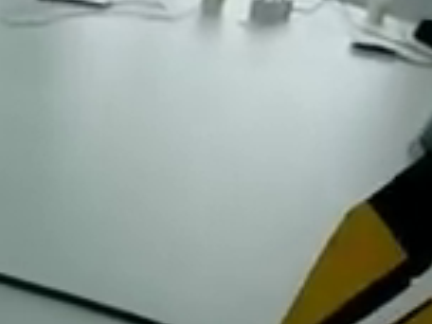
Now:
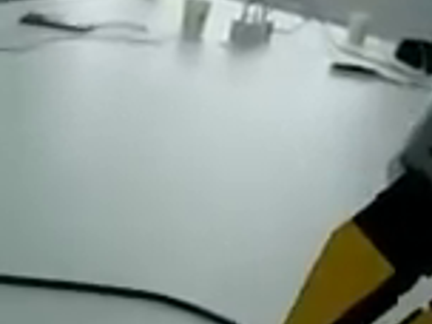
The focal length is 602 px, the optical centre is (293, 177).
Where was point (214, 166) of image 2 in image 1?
[236, 143]
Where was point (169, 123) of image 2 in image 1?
[189, 100]
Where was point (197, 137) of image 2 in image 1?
[218, 115]
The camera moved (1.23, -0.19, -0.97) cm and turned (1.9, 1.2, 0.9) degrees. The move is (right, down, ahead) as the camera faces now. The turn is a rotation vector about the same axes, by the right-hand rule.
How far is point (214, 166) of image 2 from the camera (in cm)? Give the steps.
Same point in image 1: (236, 143)
Lens distortion: small
Without the rotation = (236, 143) rotated by (-1.9, -1.2, -0.9) degrees = (223, 164)
Shift in x = 223 - 214 = 9 px, too small to triangulate
Depth ≈ 73.5 cm
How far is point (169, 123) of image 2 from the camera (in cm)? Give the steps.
Same point in image 1: (189, 100)
Lens distortion: small
Without the rotation = (189, 100) rotated by (-1.9, -1.2, -0.9) degrees = (175, 122)
Shift in x = 175 - 169 = 6 px, too small to triangulate
Depth ≈ 83.6 cm
